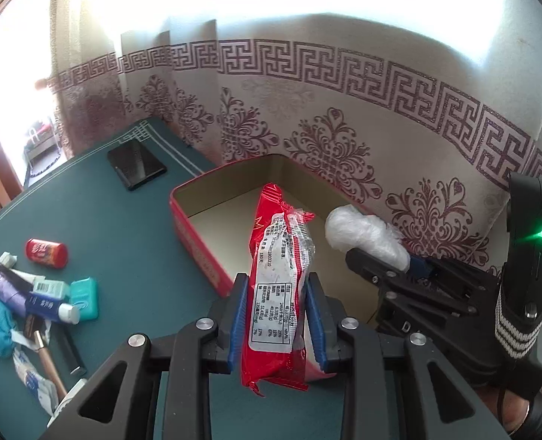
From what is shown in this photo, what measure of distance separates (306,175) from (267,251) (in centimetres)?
21.9

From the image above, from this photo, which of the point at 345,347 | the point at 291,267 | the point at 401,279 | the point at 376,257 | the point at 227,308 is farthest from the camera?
the point at 376,257

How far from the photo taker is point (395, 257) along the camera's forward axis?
0.16 m

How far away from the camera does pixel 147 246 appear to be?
10.45 inches

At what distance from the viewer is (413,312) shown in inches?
3.67

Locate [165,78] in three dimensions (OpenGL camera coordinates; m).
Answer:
(-0.234, 0.313, -0.401)

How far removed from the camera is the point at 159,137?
44.3cm

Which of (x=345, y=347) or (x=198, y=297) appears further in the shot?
(x=198, y=297)

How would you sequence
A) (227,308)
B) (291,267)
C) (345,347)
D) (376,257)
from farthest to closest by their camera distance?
(376,257) → (291,267) → (227,308) → (345,347)

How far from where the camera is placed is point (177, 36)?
261mm

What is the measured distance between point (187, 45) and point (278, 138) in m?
0.22

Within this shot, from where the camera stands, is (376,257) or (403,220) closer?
(376,257)

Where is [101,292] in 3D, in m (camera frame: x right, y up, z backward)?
(-0.205, -0.087, -0.212)

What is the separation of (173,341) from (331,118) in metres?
0.25

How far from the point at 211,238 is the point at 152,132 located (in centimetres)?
34.7

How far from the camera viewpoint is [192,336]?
0.225ft

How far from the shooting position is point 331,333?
0.07m

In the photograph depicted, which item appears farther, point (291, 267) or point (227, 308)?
point (291, 267)

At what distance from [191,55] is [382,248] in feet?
1.24

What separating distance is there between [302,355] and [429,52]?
0.24 metres

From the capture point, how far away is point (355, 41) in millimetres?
163

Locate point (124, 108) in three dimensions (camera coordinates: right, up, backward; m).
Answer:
(-0.385, 0.291, -0.462)

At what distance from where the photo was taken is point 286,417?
5.94 inches
